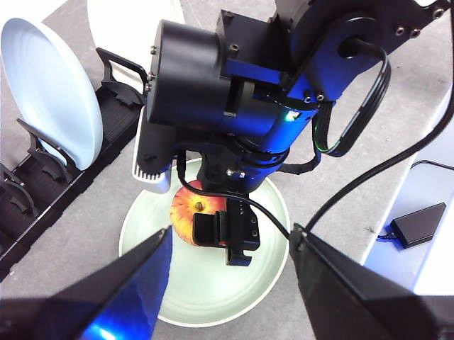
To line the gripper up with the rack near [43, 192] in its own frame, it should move 262 millimeters left and 114 millimeters down.
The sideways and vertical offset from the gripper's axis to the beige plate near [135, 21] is 143 millimeters left and 111 millimeters up.
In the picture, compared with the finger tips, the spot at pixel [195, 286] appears lower.
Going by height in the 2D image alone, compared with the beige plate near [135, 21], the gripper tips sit lower.
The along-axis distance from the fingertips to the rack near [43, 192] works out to 296 millimeters.
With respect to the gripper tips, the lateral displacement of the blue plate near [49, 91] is 252 millimeters left.
